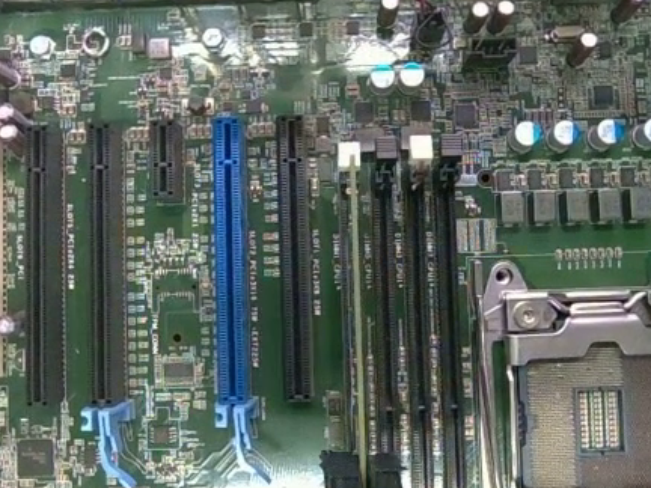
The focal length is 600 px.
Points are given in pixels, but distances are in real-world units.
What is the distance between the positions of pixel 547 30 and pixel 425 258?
8.8cm

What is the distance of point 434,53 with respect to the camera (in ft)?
0.65

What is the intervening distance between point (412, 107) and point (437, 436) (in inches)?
4.22

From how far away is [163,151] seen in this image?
0.638 ft

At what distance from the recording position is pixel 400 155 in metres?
0.19

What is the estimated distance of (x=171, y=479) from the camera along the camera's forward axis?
190mm

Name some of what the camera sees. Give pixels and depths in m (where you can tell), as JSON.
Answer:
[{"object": "ram", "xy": [356, 323]}, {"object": "empty processor socket", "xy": [605, 404], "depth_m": 0.186}]

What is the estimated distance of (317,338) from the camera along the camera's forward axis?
193 mm

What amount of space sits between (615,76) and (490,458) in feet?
0.43

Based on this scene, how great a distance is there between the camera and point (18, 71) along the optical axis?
0.20m

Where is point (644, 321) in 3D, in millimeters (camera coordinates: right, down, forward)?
(101, 24, 184)

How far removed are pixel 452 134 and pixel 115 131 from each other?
0.361 ft

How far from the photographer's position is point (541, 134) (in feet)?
0.64

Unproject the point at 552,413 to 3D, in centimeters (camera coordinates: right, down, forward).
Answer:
(7.2, 5.4, 18.6)

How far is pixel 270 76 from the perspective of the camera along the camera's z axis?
20.0cm
